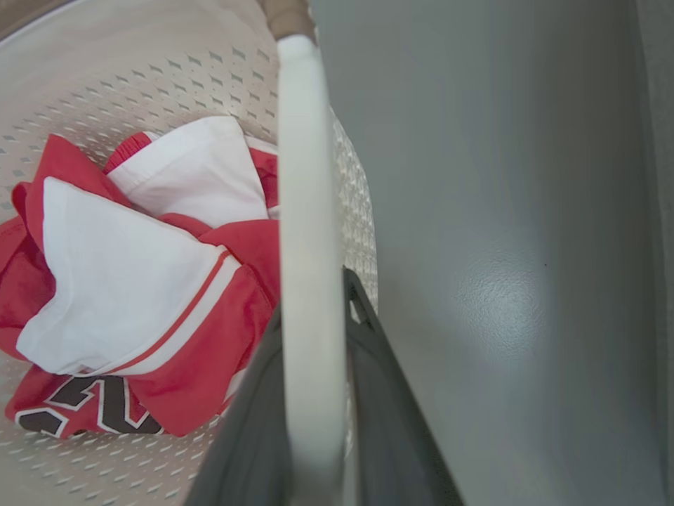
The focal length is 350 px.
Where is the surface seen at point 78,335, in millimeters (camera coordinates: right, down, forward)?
(-153, 49, 191)

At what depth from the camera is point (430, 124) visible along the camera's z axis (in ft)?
0.713

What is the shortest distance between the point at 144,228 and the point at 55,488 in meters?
0.142

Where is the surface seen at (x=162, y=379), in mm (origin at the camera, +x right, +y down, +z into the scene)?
(-100, 73, 191)

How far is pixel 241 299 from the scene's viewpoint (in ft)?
0.600

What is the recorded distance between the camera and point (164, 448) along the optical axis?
188 millimetres

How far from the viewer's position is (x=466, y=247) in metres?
0.206

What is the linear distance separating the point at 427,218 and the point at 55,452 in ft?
0.838

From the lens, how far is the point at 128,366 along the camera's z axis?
0.620 feet

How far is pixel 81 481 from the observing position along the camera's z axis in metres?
0.165

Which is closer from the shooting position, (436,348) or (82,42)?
(82,42)

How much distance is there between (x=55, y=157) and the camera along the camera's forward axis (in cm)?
18.2

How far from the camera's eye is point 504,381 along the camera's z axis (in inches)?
7.93

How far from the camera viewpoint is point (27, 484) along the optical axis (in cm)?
16.1

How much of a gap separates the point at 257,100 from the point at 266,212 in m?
0.061

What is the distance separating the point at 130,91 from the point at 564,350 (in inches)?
10.80

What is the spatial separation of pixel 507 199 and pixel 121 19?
210 millimetres

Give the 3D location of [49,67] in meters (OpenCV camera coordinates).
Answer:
(-0.139, -0.090, 0.152)

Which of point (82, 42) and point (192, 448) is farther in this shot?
point (192, 448)

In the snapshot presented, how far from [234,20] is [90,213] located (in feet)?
0.432
